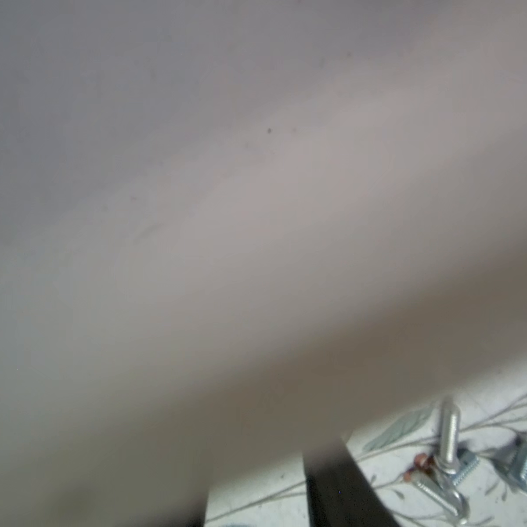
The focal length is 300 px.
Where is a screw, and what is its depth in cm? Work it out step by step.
Position in the image: (446, 458)
Edge pixels: (447, 398), (447, 474)
Span in pixels = 474 − 398 = 76 px
Physical span ≈ 2.5 cm
Depth = focal length × physical span ÷ span in pixels = 300 × 2.5 ÷ 76 = 9.9 cm
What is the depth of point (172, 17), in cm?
6.4
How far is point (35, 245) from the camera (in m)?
0.078
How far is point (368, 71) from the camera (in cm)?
6.9
